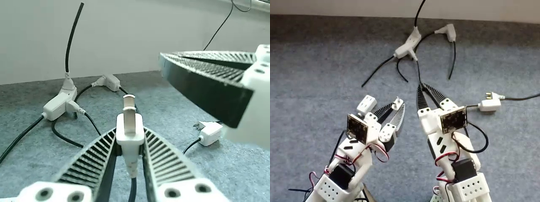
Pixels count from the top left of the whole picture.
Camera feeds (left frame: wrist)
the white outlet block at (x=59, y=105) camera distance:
31.6 centimeters.
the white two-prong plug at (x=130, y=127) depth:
11.2 centimeters.
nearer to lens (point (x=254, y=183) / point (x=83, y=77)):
Point (x=254, y=183).
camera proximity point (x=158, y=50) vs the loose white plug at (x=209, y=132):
The loose white plug at (x=209, y=132).
